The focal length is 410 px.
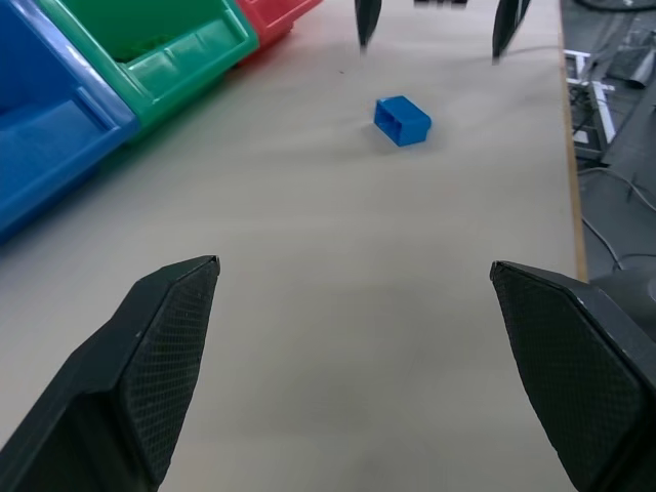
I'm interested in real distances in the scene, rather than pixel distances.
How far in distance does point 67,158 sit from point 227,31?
139 millimetres

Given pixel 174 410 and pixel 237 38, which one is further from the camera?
pixel 237 38

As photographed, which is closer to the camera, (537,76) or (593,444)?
(593,444)

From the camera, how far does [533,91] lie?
11.47 inches

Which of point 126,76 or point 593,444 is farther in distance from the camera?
point 126,76

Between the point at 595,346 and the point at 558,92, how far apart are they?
29.0 cm

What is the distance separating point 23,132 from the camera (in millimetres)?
158

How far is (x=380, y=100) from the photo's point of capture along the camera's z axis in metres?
0.24

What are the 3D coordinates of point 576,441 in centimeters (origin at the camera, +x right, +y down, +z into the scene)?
(4.3, 3.3, 6.8)

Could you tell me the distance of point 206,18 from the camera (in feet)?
0.86

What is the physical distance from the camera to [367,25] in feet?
0.88

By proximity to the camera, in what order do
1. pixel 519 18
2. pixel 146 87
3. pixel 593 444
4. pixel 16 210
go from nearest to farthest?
1. pixel 593 444
2. pixel 16 210
3. pixel 146 87
4. pixel 519 18

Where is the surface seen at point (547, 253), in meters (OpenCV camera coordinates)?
(0.099, 0.003, 0.181)

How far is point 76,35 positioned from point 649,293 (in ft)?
1.46

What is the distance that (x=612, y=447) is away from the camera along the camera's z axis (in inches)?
2.40

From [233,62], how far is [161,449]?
0.24 meters

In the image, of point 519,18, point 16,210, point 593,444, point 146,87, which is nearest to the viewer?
point 593,444

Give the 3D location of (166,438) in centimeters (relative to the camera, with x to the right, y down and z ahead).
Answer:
(-2.8, 3.3, 6.8)

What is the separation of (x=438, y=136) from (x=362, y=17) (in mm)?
98

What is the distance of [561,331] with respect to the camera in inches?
2.89

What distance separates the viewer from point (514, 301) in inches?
3.62

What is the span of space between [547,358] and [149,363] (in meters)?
0.07

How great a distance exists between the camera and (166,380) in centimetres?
6.9
